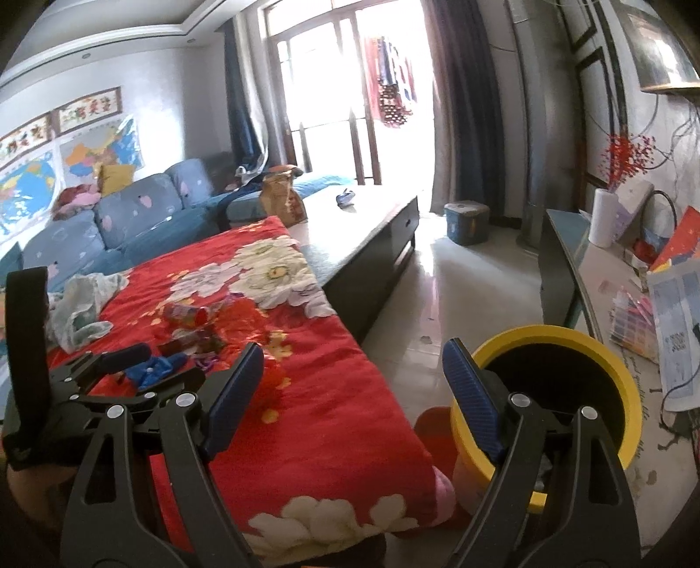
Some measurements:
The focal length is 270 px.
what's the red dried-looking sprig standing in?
a white vase
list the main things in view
A couch, wall maps, a floral red cloth, a yellow-rimmed bin, curtains, a paper bag, hanging laundry and a vase with a red sprig.
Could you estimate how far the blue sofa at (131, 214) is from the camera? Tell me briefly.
The camera sees the blue sofa at (131, 214) at a depth of 1.91 m.
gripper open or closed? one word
Open
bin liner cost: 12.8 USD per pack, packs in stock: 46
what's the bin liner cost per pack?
The bin liners cost 12.8 USD per pack.
